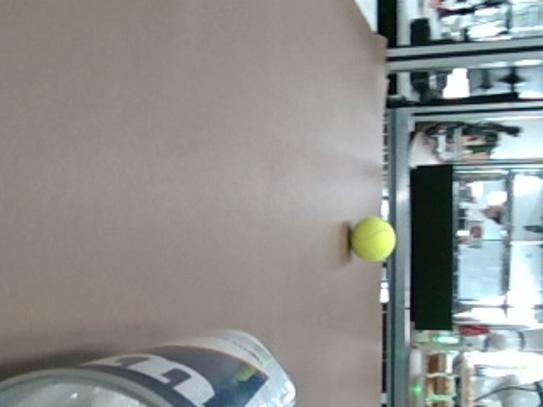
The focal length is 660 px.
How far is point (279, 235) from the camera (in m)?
0.631
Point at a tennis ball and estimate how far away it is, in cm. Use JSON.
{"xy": [371, 238], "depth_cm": 98.3}
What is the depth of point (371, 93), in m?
1.190
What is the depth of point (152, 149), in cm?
38.0
